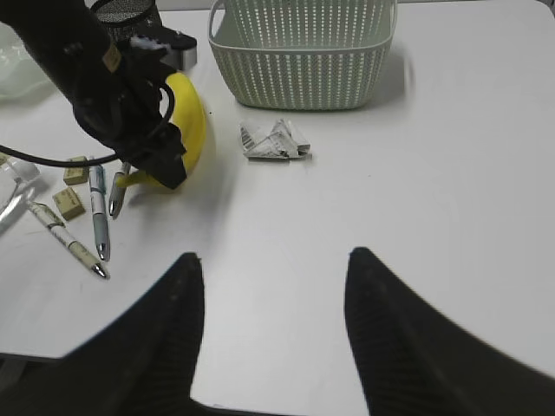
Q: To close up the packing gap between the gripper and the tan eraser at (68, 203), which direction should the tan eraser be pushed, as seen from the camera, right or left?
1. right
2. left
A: 1. right
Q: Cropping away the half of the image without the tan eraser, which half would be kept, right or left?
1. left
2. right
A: 1. left
